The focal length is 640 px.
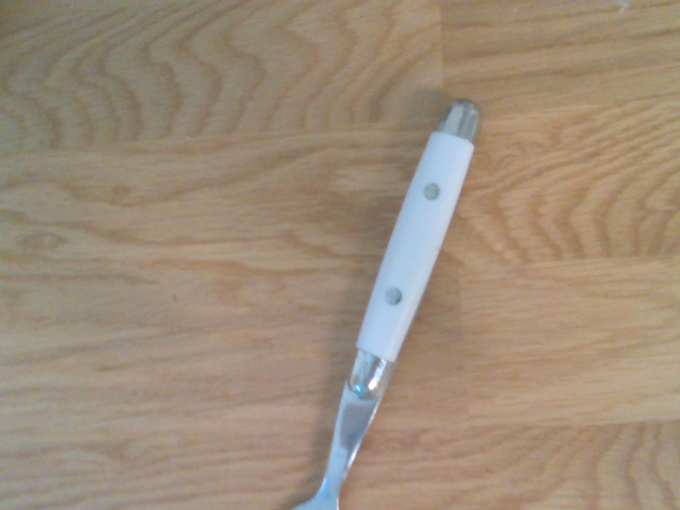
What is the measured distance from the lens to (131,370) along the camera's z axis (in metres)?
0.227

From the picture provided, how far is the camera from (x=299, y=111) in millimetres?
232

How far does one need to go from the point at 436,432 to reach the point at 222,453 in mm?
72

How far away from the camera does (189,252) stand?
0.756 feet

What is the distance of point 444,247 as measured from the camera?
0.716 ft

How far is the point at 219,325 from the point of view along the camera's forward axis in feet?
0.739

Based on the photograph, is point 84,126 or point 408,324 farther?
point 84,126

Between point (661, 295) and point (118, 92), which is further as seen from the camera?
point (118, 92)

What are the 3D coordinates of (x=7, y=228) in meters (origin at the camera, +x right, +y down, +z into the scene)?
(-0.123, -0.007, 0.241)

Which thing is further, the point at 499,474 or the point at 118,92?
the point at 118,92

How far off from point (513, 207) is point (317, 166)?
6.9cm

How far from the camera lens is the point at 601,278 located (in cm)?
21.0

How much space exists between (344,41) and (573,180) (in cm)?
9.3

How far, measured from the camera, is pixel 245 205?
0.755ft

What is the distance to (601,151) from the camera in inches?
8.48

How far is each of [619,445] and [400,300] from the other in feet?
0.267

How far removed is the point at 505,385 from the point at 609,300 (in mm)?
43

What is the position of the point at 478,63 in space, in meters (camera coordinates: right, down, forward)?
(0.048, -0.065, 0.225)

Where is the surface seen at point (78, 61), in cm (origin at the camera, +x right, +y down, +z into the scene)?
(-10.0, -7.1, 24.6)

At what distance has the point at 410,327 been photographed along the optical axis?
21.6 centimetres
